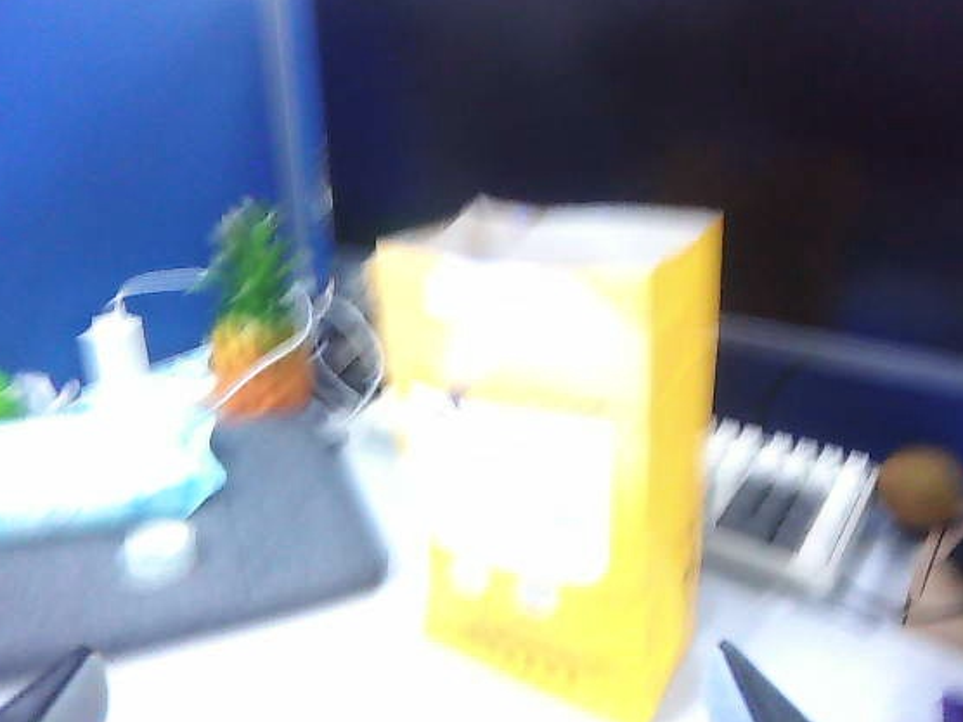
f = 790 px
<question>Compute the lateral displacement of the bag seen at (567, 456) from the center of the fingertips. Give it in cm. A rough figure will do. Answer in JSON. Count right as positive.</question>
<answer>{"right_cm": 5}</answer>
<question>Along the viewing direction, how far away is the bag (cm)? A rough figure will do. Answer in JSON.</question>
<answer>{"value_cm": 38}</answer>
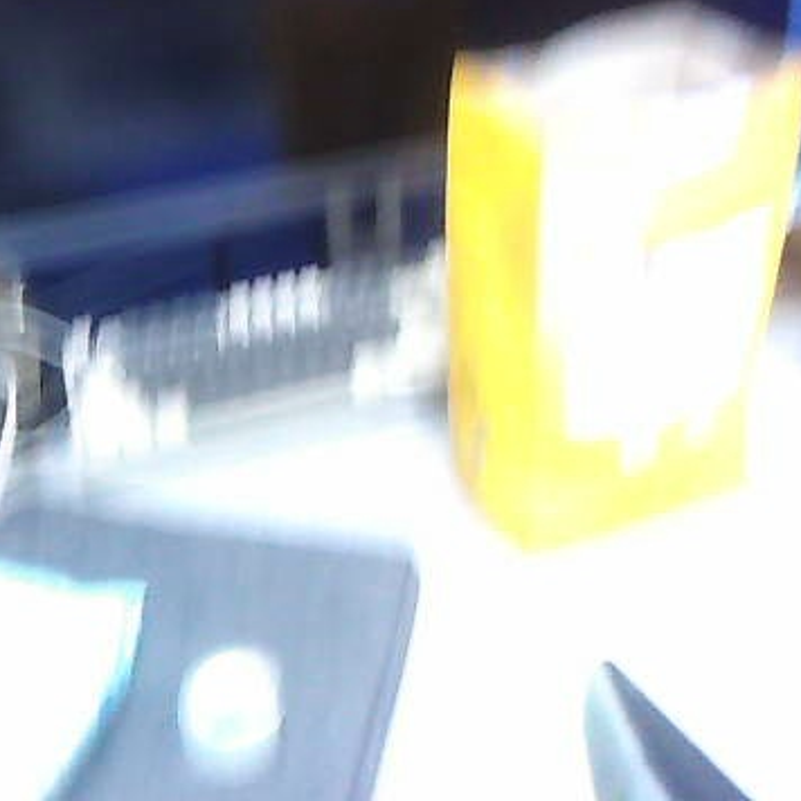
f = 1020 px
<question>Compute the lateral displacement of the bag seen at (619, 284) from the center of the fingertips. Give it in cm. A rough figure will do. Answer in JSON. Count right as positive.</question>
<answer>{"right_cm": 17}</answer>
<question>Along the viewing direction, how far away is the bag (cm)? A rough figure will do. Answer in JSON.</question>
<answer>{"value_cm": 49}</answer>
